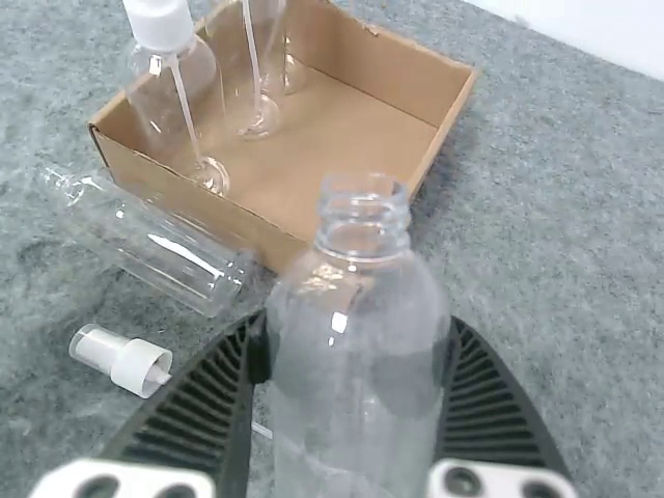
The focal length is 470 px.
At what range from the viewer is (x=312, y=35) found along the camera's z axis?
32.2cm

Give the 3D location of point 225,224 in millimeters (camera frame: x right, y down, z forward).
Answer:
(-60, -13, 240)

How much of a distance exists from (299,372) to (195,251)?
0.498 feet

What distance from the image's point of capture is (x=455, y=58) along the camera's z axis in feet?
1.24

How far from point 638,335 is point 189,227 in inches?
10.40

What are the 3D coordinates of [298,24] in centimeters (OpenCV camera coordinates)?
(-3.0, -15.4, 32.0)

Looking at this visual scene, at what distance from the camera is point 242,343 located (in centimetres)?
11.9

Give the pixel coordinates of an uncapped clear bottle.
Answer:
(358, 301)

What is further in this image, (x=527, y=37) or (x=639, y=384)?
(x=527, y=37)

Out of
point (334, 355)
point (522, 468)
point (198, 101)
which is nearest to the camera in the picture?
point (522, 468)

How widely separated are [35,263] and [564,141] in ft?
1.15

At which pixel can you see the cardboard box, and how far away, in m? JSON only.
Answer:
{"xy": [342, 125], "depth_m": 0.322}

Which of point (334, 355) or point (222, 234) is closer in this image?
point (334, 355)

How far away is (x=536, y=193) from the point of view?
31.8cm

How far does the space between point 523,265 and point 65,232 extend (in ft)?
0.86

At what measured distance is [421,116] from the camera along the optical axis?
331mm

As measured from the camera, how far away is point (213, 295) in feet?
0.82

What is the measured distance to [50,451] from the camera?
20.5 centimetres

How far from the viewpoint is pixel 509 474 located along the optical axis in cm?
7.6
